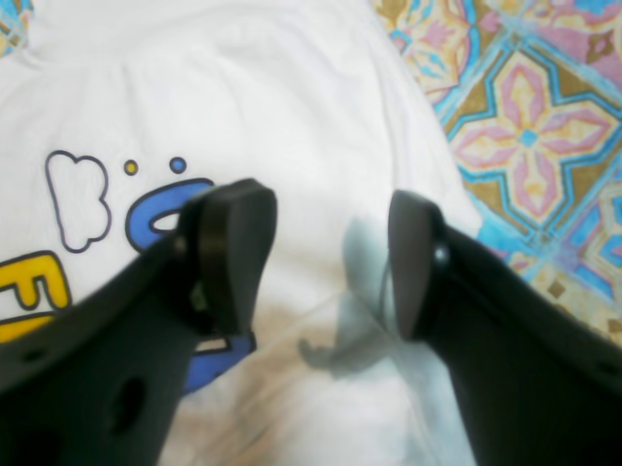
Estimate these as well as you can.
**From the camera's viewpoint, is the point at (571, 227) closer in than the point at (28, 113)?**
Yep.

**Find the depth of the T-shirt seen at (226, 97). (in centimetres) A rough figure will do. Tell me briefly.**
Close to 22 centimetres.

**The point at (374, 342) and the point at (27, 287): which one is nearer to the camera? Tell me briefly.**
Pretty sure it's the point at (374, 342).

**Any idea how far the point at (413, 135) is from the T-shirt seen at (226, 97), in centimetres? A rough figure will do. Tell me briefly.**
approx 12 centimetres

